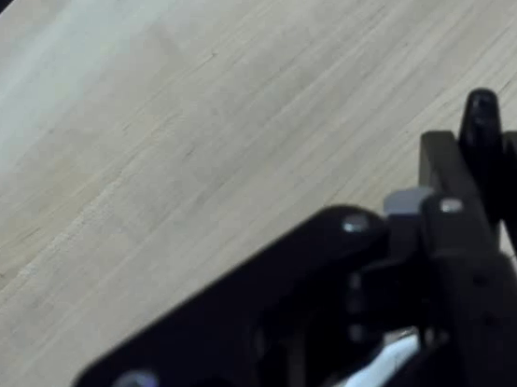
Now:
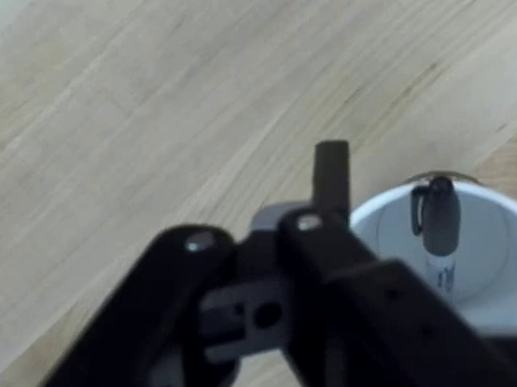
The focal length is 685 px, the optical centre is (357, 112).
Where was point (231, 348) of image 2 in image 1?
on the gripper
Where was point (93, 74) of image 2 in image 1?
[106, 200]
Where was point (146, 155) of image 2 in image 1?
[154, 282]
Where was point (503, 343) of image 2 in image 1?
on the gripper
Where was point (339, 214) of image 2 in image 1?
on the gripper
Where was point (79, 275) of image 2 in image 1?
out of view
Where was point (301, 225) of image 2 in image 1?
on the gripper
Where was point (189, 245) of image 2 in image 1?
on the gripper
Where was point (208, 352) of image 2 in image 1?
on the gripper
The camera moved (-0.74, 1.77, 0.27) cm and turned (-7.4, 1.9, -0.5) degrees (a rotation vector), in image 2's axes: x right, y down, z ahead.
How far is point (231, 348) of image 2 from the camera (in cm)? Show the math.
In image 1: it moves with the camera, so can't triangulate
Depth ~ 11.6 cm
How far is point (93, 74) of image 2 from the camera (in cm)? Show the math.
In image 1: (106, 200)
Lens distortion: small
With the camera's turn undone = (106, 200) rotated by (7.4, -1.9, 0.5) degrees = (82, 109)
Disparity in y = 109 - 74 = 35 px
Pixels from centre = 109 - 112 = -3 px
Depth = (focal length * move down - pixels from centre * move ahead) / disparity = (685 * 1.77 - (-3) * 0.27) / 35 = (1212.45 - (-0.81)) / 35 = 1213.26 / 35 = 34.7 cm
